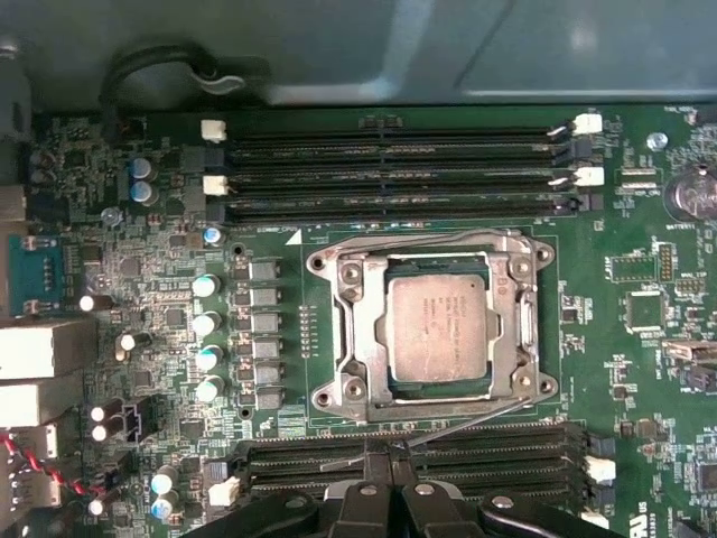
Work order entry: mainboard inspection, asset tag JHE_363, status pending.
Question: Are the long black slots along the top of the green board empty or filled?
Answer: Empty

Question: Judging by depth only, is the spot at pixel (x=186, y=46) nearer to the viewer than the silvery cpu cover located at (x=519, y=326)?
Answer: Yes

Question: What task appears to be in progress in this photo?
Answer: A robotic gripper appears to be working on the processor socket of a computer motherboard.

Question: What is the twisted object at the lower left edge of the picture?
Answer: A red and black wire

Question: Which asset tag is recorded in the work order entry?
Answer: The recorded asset tag is JHE_363.

